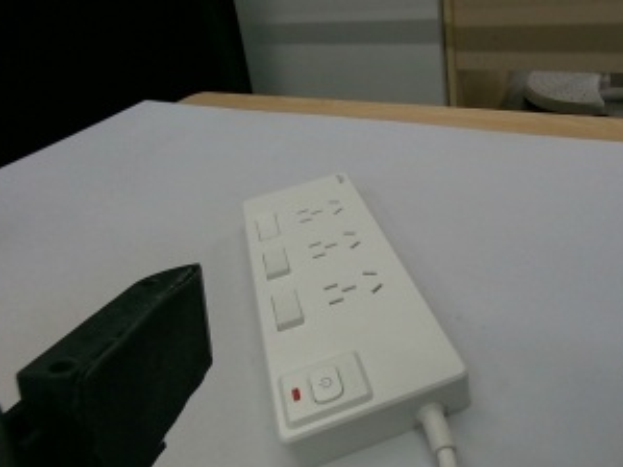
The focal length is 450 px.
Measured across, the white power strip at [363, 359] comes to 8 centimetres.
